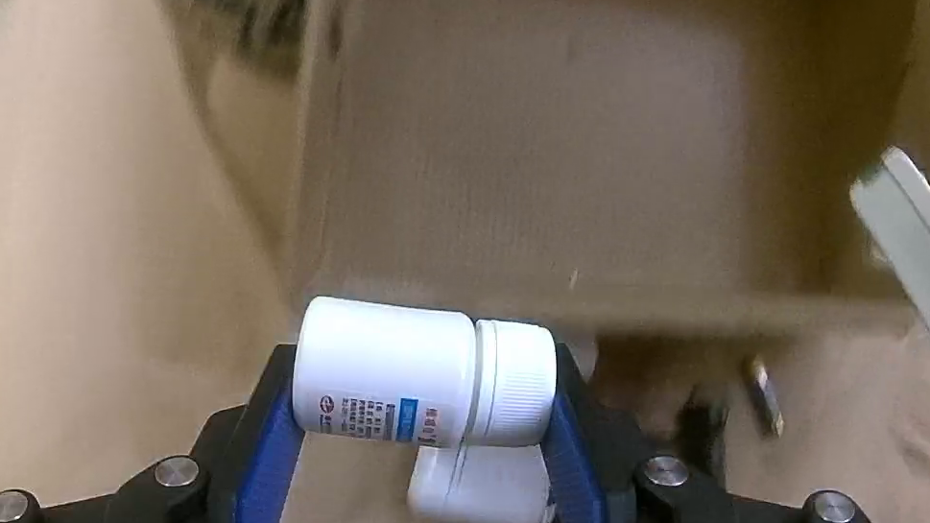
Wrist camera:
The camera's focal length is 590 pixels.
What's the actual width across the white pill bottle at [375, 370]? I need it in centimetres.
2.4
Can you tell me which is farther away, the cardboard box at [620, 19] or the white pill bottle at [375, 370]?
cardboard box
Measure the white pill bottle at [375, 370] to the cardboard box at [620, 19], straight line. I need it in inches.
9.5
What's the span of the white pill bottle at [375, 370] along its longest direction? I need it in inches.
1.8
